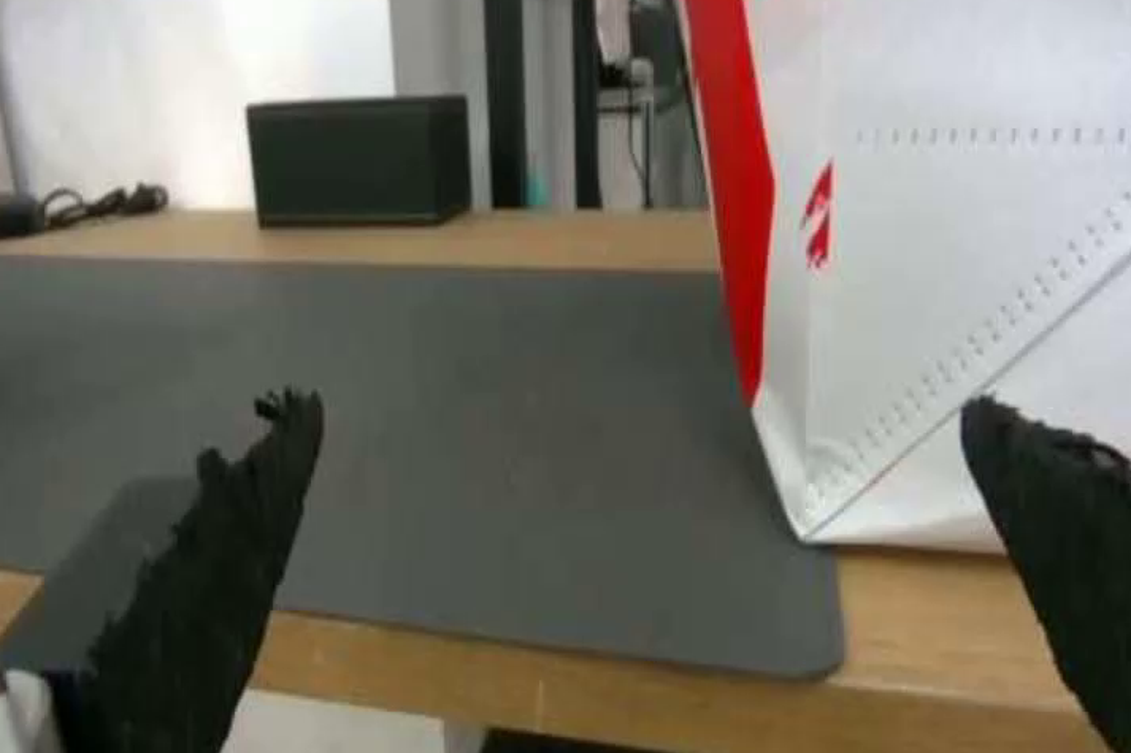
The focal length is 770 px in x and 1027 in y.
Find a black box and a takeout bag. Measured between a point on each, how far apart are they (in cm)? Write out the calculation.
Black box: at (341, 160), depth: about 78.1 cm
Takeout bag: at (1019, 89), depth: about 20.7 cm
Difference in the image plane: about 38.6 cm
Depth difference = 78.1 - 20.7 = 57.4 cm
Straight-line distance = sqrt(difference in the image plane^2 + depth difference^2) = sqrt(38.6^2 + 57.4^2) = 69.2 cm
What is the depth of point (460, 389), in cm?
39.9
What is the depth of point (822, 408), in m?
0.24
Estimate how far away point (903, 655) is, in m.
0.21
